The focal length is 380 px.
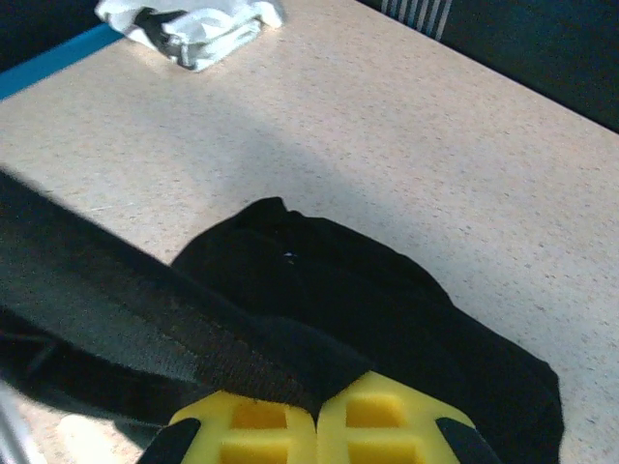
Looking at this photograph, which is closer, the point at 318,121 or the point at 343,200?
the point at 343,200

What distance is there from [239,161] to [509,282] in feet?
1.111

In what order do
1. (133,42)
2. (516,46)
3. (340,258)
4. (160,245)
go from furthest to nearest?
(133,42) > (516,46) > (160,245) > (340,258)

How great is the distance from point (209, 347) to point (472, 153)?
47.8 cm

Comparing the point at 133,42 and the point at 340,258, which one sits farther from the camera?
the point at 133,42

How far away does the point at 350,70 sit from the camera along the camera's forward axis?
0.557 meters

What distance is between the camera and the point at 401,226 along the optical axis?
425 millimetres

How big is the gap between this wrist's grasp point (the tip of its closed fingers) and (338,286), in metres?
0.239

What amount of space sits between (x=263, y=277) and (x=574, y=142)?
434mm

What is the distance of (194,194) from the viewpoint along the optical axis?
45.3 centimetres

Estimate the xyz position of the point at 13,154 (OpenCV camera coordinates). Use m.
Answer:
(-0.392, -0.108, 0.493)

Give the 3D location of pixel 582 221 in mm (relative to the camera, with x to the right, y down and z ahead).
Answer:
(306, -16, 422)

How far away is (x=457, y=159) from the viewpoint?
1.539 ft

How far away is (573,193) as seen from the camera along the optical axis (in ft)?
1.445

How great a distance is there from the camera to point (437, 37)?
23.02 inches

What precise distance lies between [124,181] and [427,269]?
0.374 meters

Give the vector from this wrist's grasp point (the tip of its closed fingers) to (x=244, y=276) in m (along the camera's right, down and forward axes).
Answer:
(-0.061, 0.002, 0.245)

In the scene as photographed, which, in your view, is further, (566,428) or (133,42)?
(133,42)

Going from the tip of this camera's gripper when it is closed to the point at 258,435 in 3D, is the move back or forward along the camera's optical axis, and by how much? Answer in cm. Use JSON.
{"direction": "back", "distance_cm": 3.4}

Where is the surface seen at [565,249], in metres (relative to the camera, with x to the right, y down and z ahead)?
(0.275, 0.015, 0.406)

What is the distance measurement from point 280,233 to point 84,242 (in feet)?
1.056

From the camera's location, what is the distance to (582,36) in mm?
450

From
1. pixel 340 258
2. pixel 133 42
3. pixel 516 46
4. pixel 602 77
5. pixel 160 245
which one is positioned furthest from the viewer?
pixel 133 42

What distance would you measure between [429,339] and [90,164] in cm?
45.2

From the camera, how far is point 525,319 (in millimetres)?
370

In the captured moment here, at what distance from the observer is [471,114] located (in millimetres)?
507

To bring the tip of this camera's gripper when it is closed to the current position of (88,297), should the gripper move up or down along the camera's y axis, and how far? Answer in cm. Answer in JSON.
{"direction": "up", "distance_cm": 2.3}
